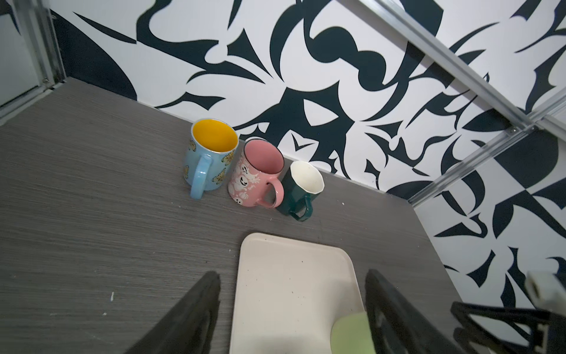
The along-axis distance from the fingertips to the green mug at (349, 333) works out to 0.11m.
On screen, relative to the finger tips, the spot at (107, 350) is lower.
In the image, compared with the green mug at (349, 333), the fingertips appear higher.
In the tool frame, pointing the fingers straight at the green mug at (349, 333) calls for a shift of 0.10m right and 0.28m down.
